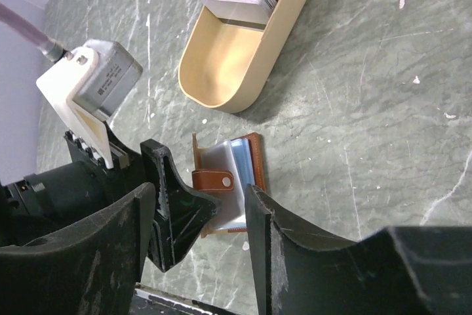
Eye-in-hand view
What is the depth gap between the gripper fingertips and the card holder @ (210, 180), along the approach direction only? 3.2 in
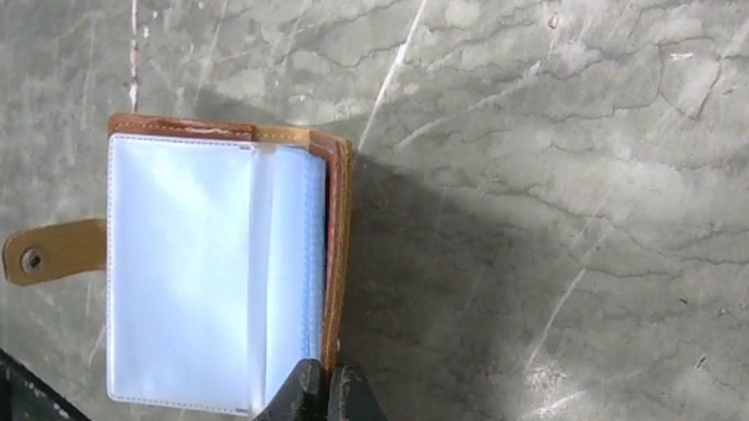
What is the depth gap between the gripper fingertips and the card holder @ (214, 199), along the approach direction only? 2.9 in
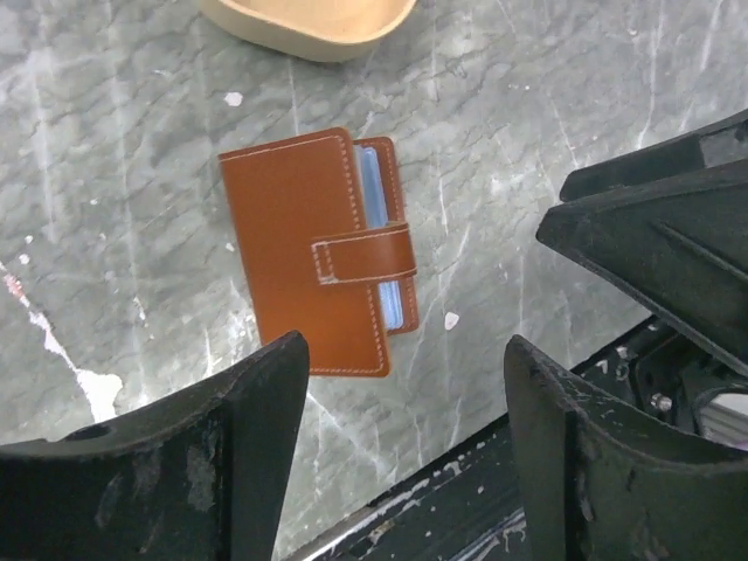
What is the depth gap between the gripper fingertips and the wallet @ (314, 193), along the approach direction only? 3.0 in
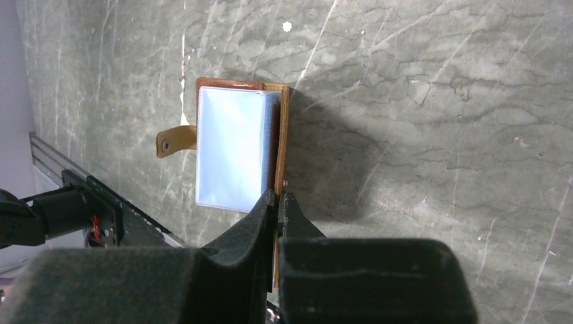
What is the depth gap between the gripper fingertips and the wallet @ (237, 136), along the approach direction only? 1.5 in
